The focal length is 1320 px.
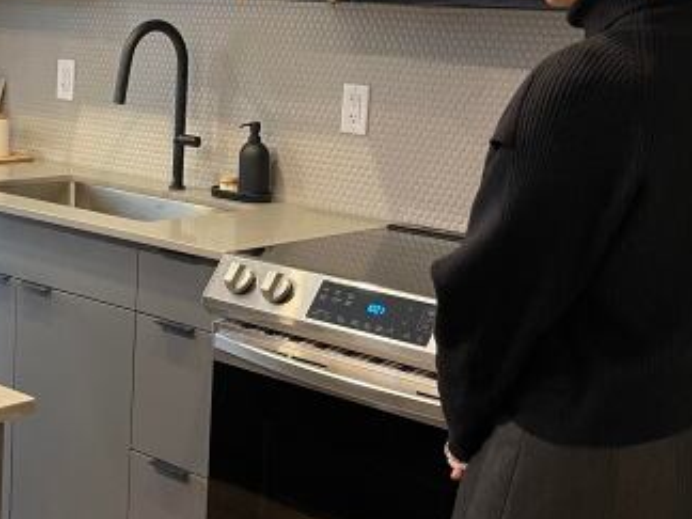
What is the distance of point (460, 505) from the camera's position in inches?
66.0

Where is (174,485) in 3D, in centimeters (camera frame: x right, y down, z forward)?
(-36, 47, 277)

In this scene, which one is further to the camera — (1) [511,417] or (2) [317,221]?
(2) [317,221]

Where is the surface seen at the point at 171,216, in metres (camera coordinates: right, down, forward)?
(-0.44, -0.11, 3.29)

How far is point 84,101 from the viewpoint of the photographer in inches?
146

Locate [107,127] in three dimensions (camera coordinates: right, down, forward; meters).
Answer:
(-0.67, -0.37, 3.65)

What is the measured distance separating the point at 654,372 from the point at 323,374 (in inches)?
35.3

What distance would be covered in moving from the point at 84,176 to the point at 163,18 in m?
0.48

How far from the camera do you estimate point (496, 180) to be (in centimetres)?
152

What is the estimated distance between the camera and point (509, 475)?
1597 millimetres

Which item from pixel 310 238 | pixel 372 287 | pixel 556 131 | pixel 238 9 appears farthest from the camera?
pixel 238 9

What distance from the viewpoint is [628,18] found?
149 cm

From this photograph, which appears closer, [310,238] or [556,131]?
[556,131]

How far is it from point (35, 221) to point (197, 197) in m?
0.49

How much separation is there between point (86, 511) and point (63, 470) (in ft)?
0.36

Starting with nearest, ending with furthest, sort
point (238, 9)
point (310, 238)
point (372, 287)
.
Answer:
point (372, 287)
point (310, 238)
point (238, 9)

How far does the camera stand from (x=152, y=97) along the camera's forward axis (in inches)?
139

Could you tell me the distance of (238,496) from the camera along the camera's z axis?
8.47 feet

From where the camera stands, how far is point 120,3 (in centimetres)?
356

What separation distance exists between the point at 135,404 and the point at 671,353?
1507mm

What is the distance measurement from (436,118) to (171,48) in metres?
0.86

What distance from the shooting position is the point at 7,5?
388 cm

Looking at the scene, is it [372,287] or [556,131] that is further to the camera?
[372,287]
